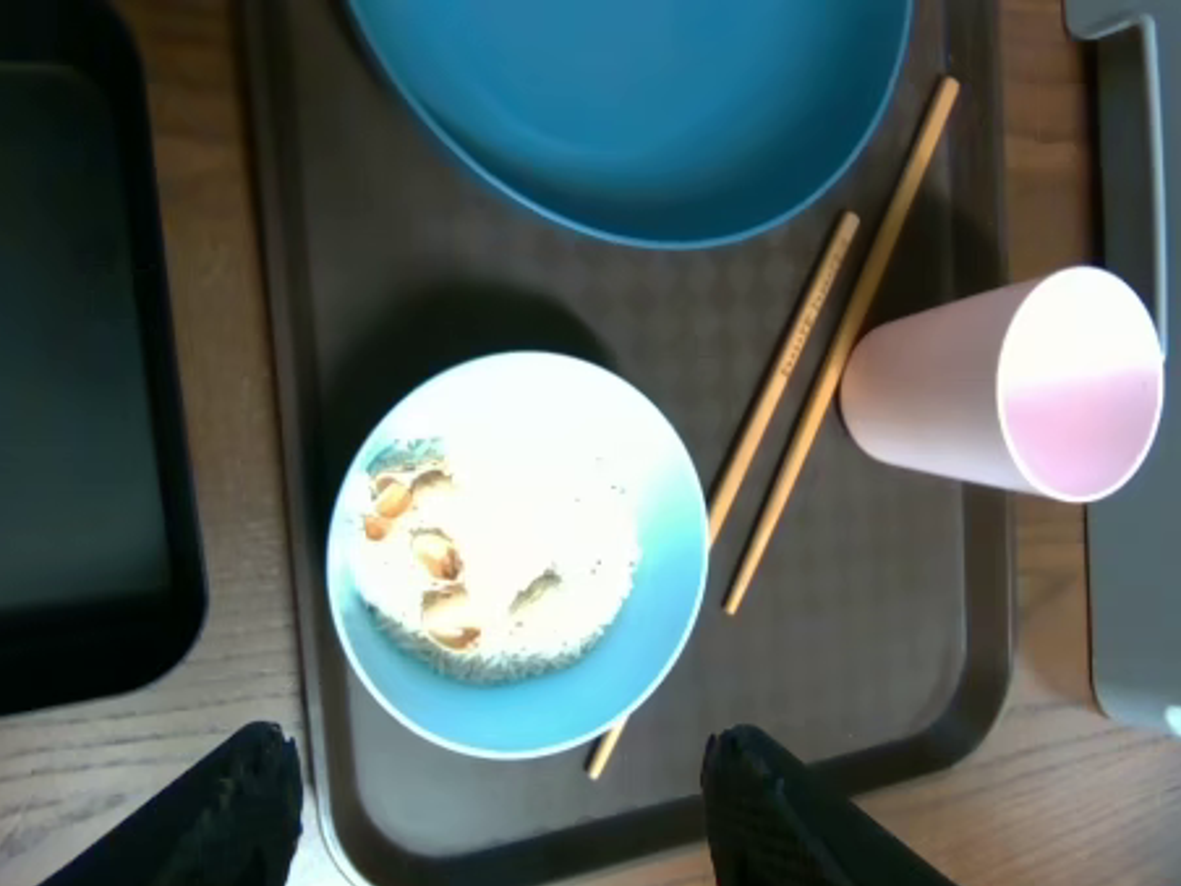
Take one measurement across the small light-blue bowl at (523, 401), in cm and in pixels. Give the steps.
Real size ≈ 12.1 cm
Opposite edges: (517, 354), (517, 756)
Size in the image = 756 - 354 = 402 px
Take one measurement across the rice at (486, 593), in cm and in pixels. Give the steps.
Real size ≈ 7.4 cm
Opposite edges: (476, 680), (502, 456)
Size in the image = √((502 - 476)² + (680 - 456)²) = 226 px
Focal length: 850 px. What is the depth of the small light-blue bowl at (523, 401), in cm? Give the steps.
Distance = focal length · real size / size in the image = 850 · 12.1 / 402 = 25.6 cm
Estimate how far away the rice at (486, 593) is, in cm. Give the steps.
Distance = focal length · real size / size in the image = 850 · 7.4 / 226 = 27.8 cm
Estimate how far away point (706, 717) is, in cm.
32.8
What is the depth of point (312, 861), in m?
0.281
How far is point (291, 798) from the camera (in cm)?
10.1
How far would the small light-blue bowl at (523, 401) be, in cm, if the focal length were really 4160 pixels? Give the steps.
Distance = focal length · real size / size in the image = 4160 · 12.1 / 402 = 125.2 cm
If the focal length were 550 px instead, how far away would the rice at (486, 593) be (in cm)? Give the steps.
Distance = focal length · real size / size in the image = 550 · 7.4 / 226 = 18.0 cm
